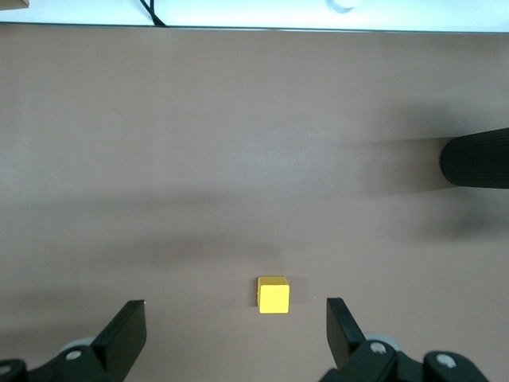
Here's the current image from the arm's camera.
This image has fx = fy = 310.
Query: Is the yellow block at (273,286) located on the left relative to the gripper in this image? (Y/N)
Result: N
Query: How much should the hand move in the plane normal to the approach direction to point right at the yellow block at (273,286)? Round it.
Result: 4 centimetres right, then 14 centimetres down
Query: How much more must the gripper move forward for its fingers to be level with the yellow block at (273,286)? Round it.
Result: 34 centimetres
